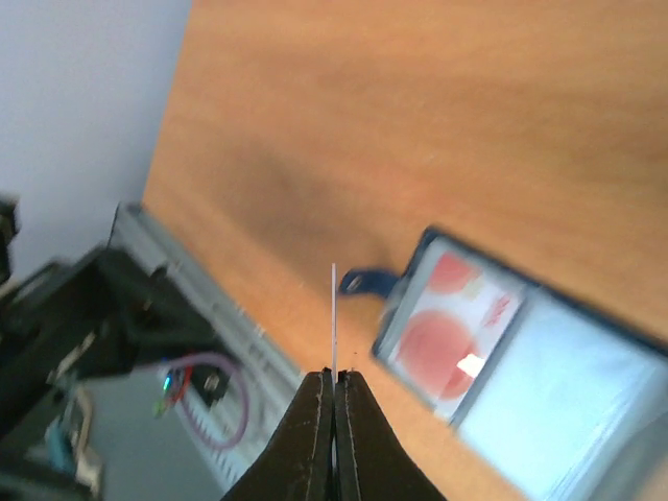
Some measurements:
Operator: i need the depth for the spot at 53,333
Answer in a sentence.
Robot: I'd estimate 223 mm.
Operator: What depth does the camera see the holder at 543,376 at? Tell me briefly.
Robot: Roughly 207 mm.
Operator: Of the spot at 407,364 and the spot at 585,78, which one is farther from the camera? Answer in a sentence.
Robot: The more distant is the spot at 407,364.
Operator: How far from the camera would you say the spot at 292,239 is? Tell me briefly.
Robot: Approximately 370 mm.
